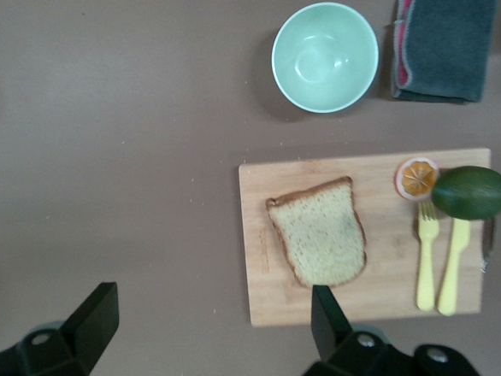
Which lateral direction decreases the gripper's distance from the green bowl at pixel column 326, row 47?

right

Measured against the green bowl at pixel column 326, row 47, does the small orange slice sit left or right in the frame?

right

The cutting board at pixel column 383, row 292 stays still: does the gripper need to go right to line up with it? Return a boolean.

true

